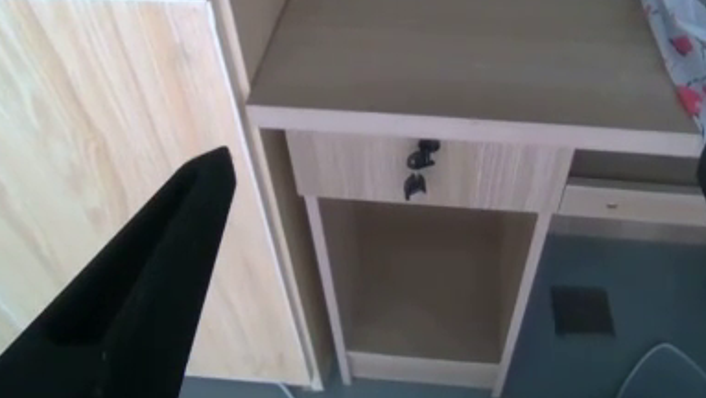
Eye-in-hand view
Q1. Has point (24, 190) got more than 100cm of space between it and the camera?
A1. No.

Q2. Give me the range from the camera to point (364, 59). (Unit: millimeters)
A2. Around 611mm.

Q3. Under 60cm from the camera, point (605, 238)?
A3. No.

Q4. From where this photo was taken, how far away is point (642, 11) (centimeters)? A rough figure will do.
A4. Around 65cm.

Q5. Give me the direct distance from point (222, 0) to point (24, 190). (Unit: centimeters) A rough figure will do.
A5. Roughly 35cm.

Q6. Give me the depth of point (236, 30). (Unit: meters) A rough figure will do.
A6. 0.54m, roughly.

